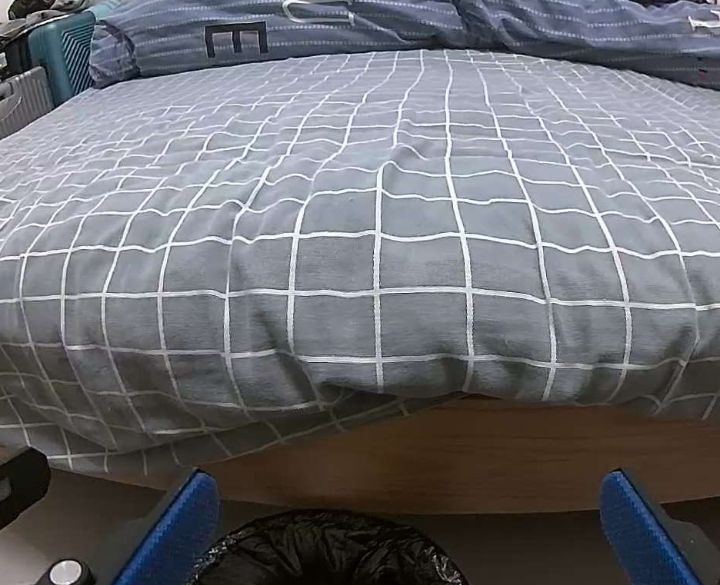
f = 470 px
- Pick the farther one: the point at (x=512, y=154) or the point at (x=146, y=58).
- The point at (x=146, y=58), I'd say.
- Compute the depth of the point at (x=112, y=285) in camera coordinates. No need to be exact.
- Roughly 291 mm from the viewpoint.
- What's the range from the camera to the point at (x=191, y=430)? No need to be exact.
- The point at (x=191, y=430) sits about 316 mm away.
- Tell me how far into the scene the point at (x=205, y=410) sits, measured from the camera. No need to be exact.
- It's 293 mm away.
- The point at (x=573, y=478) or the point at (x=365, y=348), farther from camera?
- The point at (x=573, y=478), by depth.
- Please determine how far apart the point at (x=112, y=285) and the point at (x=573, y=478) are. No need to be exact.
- About 379 mm apart.
